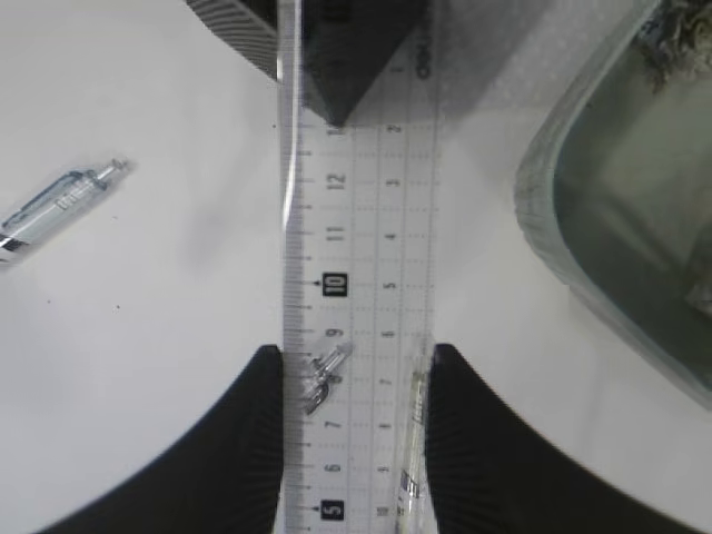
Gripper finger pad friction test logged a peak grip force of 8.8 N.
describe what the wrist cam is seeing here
Two black gripper fingers are around a clear ruler over a white surface, with a pen-like object at the left, a dark object at the top and a greenish-grey container at the right.
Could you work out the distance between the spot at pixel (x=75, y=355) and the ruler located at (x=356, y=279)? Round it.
0.19m
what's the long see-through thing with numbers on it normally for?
Measuring lengths and drawing straight lines
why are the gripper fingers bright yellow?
They aren't, they're black
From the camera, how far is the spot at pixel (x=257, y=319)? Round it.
0.25m
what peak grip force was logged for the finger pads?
8.8 N
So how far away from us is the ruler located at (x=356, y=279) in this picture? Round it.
0.11m
